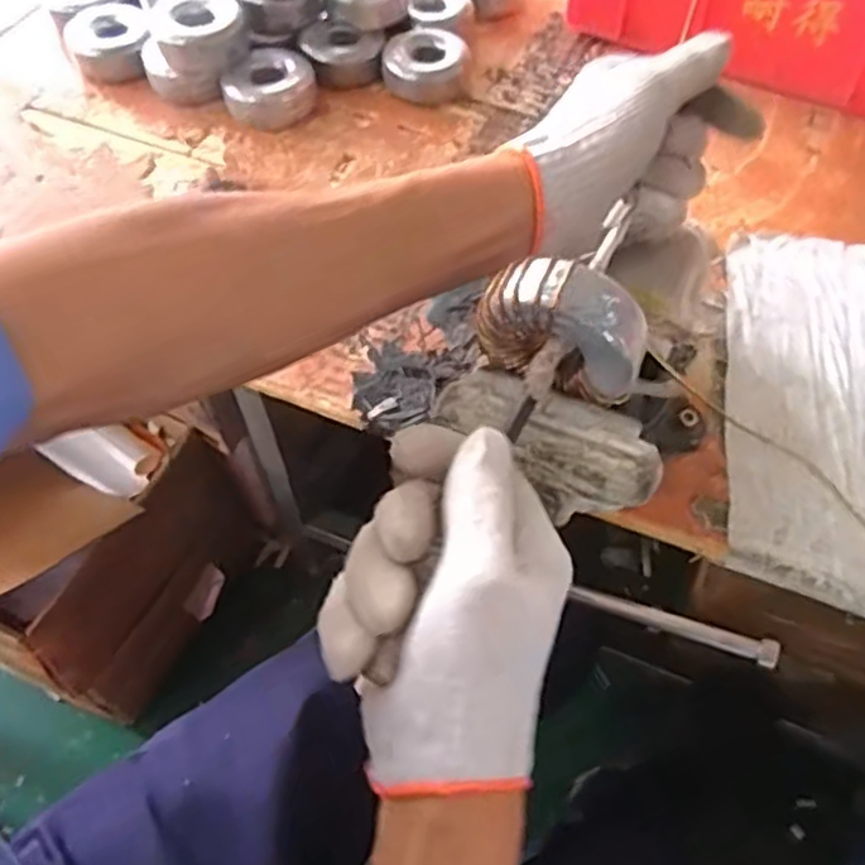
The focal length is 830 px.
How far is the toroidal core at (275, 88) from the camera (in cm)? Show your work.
Endpoints: (220, 89), (318, 89)
Physical size ~ 8.2 cm
Apparent size = 318 - 220 = 98 px
Depth = focal length * physical size / apparent size = 830 * 8.2 / 98 = 69.4 cm
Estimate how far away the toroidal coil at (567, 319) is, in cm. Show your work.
Endpoints: (481, 296), (646, 352)
Physical size ~ 7.8 cm
Apparent size = sqrt((646 - 481)**2 + (352 - 296)**2) = 174 px
Depth = focal length * physical size / apparent size = 830 * 7.8 / 174 = 37.2 cm
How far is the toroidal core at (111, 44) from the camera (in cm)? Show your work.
Endpoints: (62, 36), (148, 36)
Physical size ~ 7.5 cm
Apparent size = 148 - 62 = 86 px
Depth = focal length * physical size / apparent size = 830 * 7.5 / 86 = 72.4 cm
